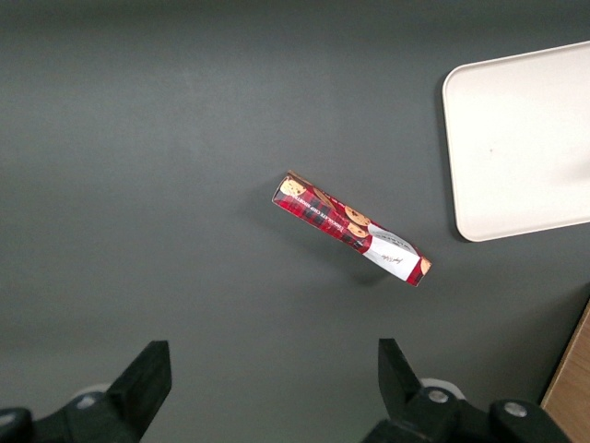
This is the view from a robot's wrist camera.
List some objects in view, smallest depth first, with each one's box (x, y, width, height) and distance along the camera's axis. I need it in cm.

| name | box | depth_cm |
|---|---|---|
| red cookie box | [273, 171, 158, 115] | 46.9 |
| white tray | [442, 42, 148, 199] | 53.7 |

